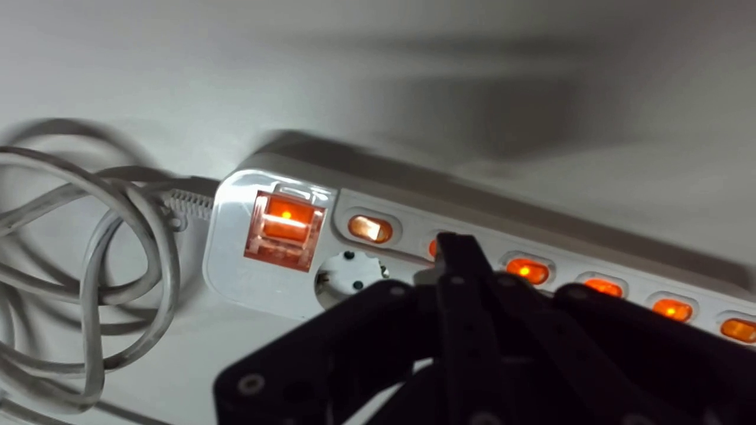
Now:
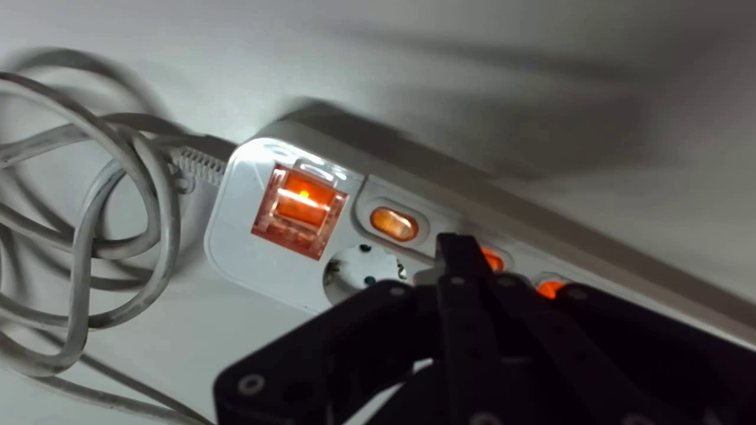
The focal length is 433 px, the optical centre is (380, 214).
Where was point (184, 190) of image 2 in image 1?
[178, 228]
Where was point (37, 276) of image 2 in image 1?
[46, 330]
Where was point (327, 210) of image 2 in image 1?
[309, 226]
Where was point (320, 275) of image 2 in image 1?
[311, 285]
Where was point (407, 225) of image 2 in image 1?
[382, 228]
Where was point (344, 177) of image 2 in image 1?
[319, 194]
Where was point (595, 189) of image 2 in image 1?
[544, 174]
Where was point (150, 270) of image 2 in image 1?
[154, 309]
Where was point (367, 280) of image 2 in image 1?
[355, 285]
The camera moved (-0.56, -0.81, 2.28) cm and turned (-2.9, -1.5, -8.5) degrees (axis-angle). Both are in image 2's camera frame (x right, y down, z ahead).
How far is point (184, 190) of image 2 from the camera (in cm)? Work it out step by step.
Same point in image 1: (178, 228)
Lens distortion: small
With the camera's turn undone = (178, 228) rotated by (2.9, 1.5, 8.5) degrees = (193, 177)
Disparity in y = 177 - 190 = -13 px
Pixels from centre = 177 - 214 = -37 px
Depth = (focal length * move down - pixels from centre * move ahead) / disparity = (433 * (-0.81) - (-37) * 2.28) / (-13) = (-350.73 - (-84.36)) / (-13) = -266.37 / (-13) = 20.5 cm
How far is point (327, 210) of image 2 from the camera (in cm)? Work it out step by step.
Same point in image 1: (309, 226)
Lens distortion: small
With the camera's turn undone = (309, 226) rotated by (2.9, 1.5, 8.5) degrees = (321, 194)
Disparity in y = 194 - 210 = -16 px
Pixels from centre = 194 - 214 = -20 px
Depth = (focal length * move down - pixels from centre * move ahead) / disparity = (433 * (-0.81) - (-20) * 2.28) / (-16) = (-350.73 - (-45.6)) / (-16) = -305.13 / (-16) = 19.1 cm
